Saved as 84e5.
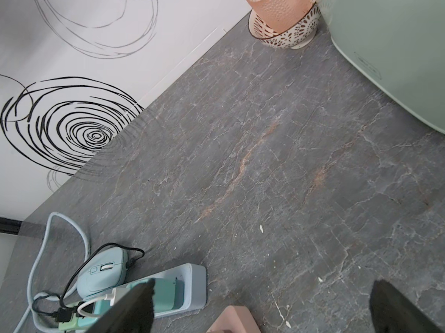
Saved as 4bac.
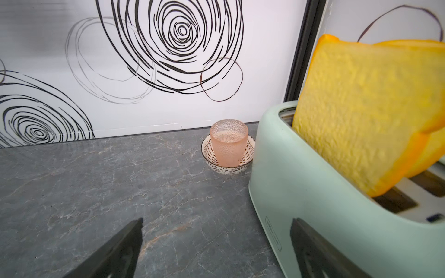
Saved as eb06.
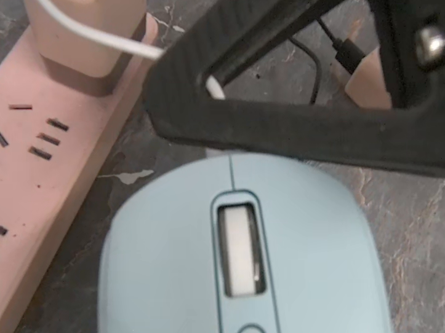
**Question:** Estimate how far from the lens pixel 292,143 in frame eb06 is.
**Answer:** Roughly 8.9 cm.

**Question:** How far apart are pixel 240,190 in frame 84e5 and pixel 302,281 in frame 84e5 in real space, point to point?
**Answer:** About 12.9 cm.

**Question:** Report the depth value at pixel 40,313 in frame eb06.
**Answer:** 16.2 cm or so.

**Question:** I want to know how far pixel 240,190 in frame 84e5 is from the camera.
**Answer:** Around 33.3 cm.

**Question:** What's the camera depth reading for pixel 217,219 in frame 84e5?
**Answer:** Maybe 34.3 cm.

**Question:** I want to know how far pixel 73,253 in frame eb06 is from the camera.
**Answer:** It's about 17.4 cm away.

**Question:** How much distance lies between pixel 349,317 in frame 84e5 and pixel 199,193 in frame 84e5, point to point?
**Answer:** Roughly 24.1 cm.

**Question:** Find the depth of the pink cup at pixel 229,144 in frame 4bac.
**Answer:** That's 27.2 cm.

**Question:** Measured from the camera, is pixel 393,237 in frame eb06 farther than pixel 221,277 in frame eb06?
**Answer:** yes

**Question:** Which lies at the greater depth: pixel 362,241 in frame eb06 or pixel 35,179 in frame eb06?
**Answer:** I'd go with pixel 35,179 in frame eb06.

